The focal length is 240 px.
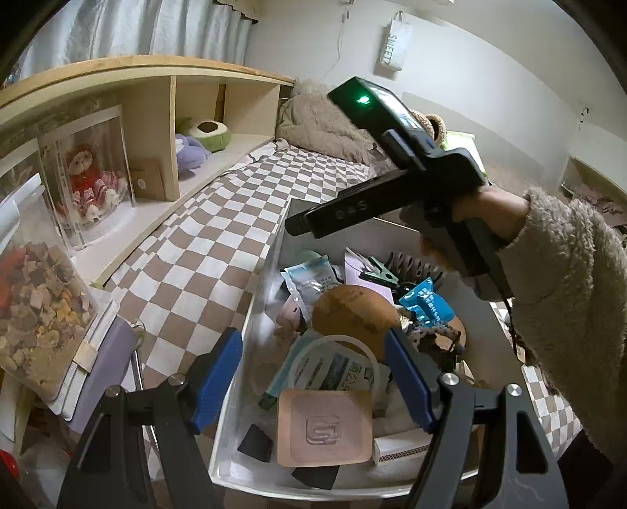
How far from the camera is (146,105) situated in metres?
0.268

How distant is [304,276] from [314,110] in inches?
35.48

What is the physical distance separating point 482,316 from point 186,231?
466mm

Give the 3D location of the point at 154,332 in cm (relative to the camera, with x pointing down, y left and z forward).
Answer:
(7.5, 18.2, 23.2)

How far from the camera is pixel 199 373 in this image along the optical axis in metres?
0.078

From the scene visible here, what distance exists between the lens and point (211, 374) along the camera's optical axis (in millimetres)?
79

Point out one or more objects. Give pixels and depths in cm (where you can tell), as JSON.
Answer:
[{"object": "white box", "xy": [255, 313]}, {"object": "brown round pouch", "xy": [353, 313], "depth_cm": 24.1}, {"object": "green clip", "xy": [382, 276], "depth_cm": 30.2}, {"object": "blue sachet", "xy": [427, 305], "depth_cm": 26.3}, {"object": "checked bedspread", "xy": [220, 219], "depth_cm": 42.6}]

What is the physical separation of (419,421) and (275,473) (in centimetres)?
15.6

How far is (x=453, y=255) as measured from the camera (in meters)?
0.172

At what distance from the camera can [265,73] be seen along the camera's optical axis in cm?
59.1

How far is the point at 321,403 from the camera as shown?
0.159 metres

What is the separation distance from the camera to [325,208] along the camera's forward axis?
0.515 ft

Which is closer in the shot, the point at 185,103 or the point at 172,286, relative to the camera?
the point at 172,286

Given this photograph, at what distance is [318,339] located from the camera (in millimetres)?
196

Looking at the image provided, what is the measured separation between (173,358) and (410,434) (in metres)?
0.243

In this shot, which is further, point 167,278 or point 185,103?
point 185,103

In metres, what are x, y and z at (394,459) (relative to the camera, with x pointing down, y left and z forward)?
(0.147, -0.064, 0.133)

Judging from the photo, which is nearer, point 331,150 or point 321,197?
point 321,197
